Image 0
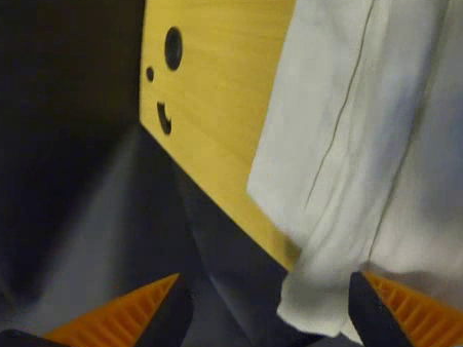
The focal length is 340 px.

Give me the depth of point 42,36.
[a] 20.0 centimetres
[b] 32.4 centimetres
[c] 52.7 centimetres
b
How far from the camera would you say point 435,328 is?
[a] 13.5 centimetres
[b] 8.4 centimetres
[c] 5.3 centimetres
b
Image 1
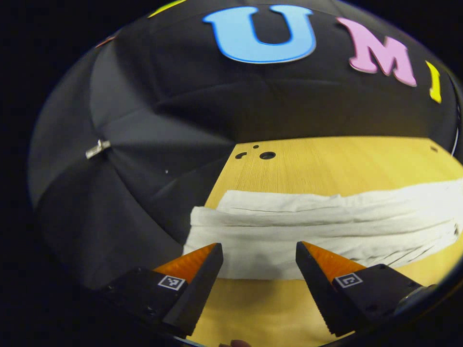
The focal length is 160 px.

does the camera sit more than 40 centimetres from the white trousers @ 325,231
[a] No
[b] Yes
a
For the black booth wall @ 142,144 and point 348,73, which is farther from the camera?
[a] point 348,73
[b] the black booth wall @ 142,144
b
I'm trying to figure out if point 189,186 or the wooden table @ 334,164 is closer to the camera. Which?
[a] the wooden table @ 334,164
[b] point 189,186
a
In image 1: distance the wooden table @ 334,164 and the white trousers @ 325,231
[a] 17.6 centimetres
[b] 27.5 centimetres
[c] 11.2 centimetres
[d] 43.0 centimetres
b
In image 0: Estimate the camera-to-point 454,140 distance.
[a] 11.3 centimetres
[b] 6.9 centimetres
a
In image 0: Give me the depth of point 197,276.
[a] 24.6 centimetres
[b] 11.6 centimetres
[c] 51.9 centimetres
c
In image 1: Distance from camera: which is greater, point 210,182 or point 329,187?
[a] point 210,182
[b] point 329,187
a
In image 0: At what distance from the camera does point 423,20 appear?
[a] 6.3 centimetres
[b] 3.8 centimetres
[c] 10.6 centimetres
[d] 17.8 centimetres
c
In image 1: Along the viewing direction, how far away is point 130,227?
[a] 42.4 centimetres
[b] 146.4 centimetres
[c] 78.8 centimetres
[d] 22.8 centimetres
a
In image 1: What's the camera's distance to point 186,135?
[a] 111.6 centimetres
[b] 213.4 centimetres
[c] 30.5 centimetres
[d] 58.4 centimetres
d
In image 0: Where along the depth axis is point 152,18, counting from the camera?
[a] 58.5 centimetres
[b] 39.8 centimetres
b
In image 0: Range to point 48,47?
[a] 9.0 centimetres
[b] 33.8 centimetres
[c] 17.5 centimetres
b
